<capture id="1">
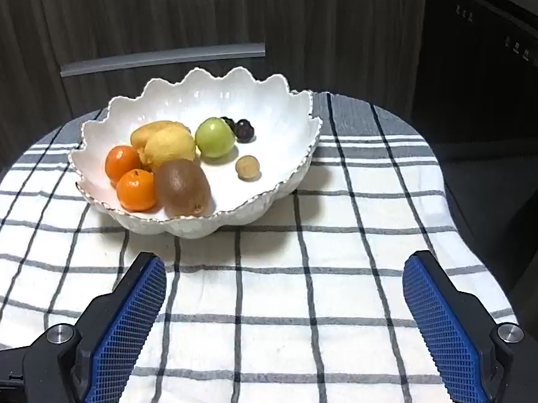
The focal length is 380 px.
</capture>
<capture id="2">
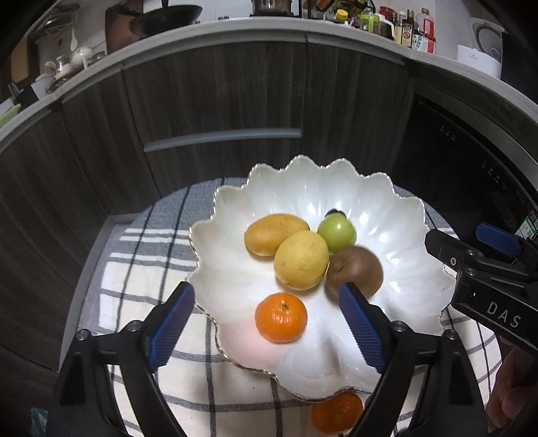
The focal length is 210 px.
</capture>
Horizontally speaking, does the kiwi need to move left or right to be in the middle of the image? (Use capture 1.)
right
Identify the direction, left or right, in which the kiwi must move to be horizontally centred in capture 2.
left
